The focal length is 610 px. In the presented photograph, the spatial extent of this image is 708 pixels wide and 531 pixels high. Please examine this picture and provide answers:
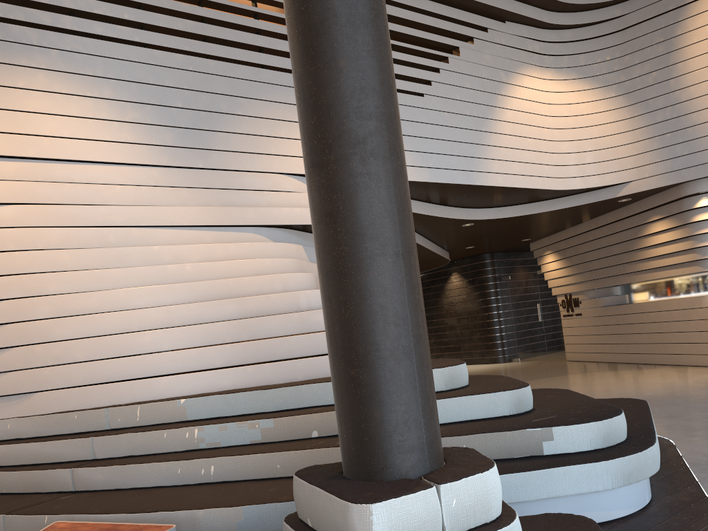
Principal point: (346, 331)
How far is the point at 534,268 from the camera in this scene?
14.1 m

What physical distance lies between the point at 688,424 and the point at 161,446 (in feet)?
15.1

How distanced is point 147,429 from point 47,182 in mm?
2181

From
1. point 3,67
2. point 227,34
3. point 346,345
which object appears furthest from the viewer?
point 227,34

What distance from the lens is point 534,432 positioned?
3.50 meters

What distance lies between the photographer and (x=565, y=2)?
850 cm

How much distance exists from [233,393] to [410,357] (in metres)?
2.46

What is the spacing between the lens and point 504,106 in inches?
324

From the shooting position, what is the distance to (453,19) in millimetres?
7832

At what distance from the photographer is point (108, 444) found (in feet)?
14.0

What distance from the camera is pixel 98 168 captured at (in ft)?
16.5

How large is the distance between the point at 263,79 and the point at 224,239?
1.73 meters

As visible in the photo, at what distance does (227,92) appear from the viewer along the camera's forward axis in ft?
18.9

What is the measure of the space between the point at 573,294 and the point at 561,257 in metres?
0.82

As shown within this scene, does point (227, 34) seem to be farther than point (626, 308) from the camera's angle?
No

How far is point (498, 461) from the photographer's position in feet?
11.7

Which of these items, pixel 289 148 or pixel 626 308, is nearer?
pixel 289 148

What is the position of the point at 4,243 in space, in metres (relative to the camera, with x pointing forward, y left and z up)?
(4.59, 2.58, 0.66)

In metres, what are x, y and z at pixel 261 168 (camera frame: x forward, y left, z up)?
(5.92, 0.83, 1.58)

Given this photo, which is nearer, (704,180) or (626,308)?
(704,180)

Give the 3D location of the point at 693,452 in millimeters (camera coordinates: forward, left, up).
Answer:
(4582, -2603, -910)

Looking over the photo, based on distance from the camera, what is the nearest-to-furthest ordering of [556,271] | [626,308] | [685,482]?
[685,482] → [626,308] → [556,271]

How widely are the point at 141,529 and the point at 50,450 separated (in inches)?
66.5
